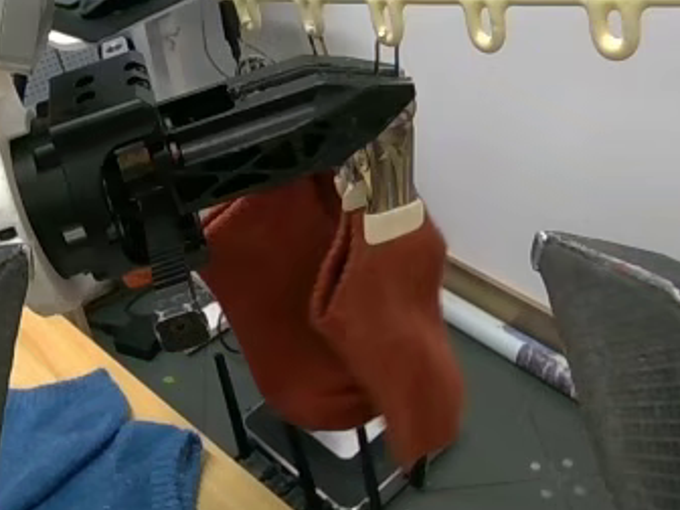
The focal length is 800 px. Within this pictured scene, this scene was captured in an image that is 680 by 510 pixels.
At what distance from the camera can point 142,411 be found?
0.481 m

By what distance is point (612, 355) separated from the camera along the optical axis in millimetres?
95

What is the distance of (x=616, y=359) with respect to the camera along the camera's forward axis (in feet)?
0.308

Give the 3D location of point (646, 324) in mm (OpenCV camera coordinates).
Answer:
(31, 7, 87)

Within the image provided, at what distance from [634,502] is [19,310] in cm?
7.5

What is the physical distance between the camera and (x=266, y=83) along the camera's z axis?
23.2 centimetres

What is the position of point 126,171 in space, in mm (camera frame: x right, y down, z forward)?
(-59, -23, 213)

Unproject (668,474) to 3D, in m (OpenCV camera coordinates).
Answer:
(0.032, 0.021, 0.085)

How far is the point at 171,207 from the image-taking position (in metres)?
0.221

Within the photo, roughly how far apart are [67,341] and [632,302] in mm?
503

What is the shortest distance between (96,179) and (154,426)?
0.943ft

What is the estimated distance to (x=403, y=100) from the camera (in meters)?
0.232

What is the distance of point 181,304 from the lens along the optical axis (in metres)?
0.235

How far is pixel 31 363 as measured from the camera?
523 mm

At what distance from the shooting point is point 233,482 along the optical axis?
43.9 cm
